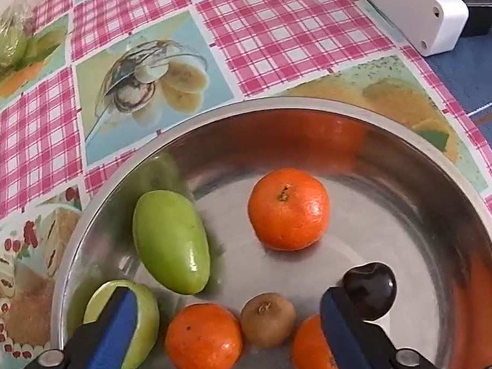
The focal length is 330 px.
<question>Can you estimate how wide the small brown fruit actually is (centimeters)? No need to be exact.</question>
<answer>Side to side, the width of the small brown fruit is about 3 centimetres.</answer>
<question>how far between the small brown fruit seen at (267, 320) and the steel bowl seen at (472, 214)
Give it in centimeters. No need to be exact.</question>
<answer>The small brown fruit and the steel bowl are 11 centimetres apart.</answer>
